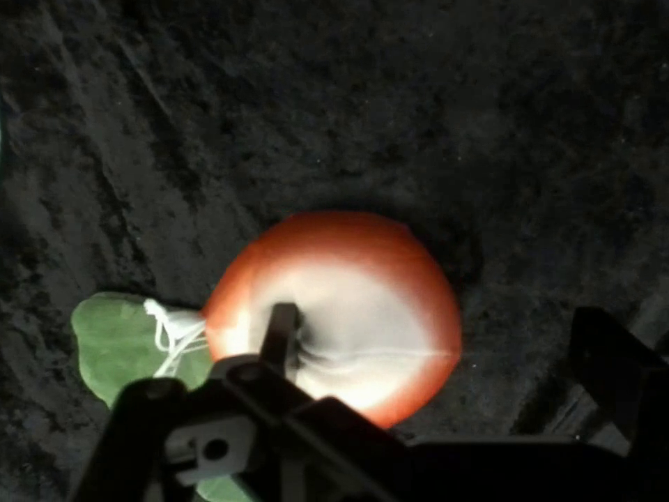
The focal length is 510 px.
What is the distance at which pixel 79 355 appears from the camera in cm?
23.2

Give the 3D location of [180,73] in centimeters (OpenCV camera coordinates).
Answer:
(-5.6, -6.4, 18.6)

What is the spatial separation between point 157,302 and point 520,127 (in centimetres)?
16.3

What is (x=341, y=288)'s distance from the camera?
0.161m

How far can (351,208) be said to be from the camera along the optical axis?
19.7 cm

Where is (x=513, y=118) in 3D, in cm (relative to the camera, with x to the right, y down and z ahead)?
(6.2, -4.6, 17.6)

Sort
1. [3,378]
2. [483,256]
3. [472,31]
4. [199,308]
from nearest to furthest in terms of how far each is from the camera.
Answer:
1. [472,31]
2. [483,256]
3. [199,308]
4. [3,378]

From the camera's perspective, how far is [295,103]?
7.26 inches

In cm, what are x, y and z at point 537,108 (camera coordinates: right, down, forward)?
(6.9, -4.9, 17.4)

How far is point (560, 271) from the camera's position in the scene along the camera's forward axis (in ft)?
0.643

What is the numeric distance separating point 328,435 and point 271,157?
128 mm

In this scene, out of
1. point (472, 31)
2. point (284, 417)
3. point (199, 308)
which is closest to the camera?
point (284, 417)

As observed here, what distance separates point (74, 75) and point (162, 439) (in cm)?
15.5

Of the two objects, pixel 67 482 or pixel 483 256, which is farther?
pixel 67 482

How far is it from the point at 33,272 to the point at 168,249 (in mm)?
67

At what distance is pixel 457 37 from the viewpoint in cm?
16.9

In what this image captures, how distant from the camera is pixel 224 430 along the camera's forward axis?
0.112m

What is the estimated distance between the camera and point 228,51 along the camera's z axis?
18.0 centimetres

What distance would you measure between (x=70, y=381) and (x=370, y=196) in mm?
176

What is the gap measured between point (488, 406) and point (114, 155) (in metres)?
0.189

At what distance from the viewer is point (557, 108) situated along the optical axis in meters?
0.173

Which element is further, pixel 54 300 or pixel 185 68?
pixel 54 300
